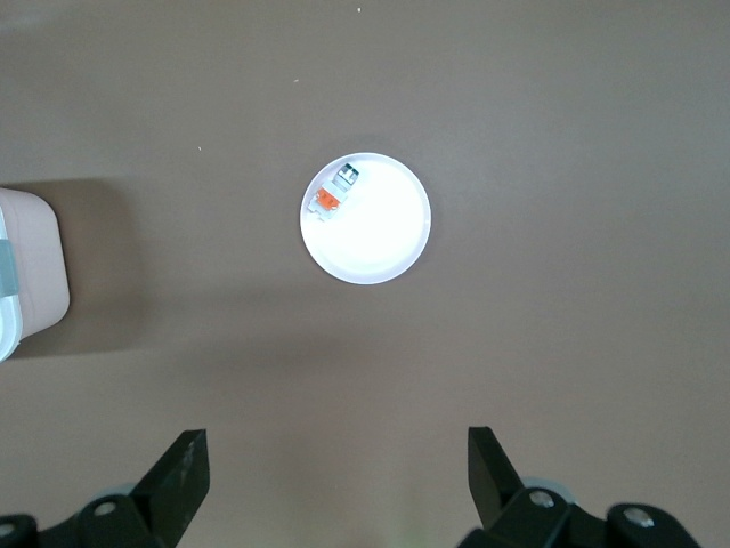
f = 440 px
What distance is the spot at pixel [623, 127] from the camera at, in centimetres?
The distance between the lens and the spot at pixel [623, 127] is 62.3 cm.
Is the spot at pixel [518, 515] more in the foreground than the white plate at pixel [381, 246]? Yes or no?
yes
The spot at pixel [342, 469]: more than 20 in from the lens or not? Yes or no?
yes
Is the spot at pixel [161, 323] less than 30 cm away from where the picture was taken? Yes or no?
no
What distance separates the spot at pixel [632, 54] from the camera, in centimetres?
The camera is separated from the spot at pixel [632, 54] by 61.1 cm.
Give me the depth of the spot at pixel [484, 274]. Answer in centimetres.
Relative to the camera, the spot at pixel [484, 274] sits at a depth of 65.0 cm.
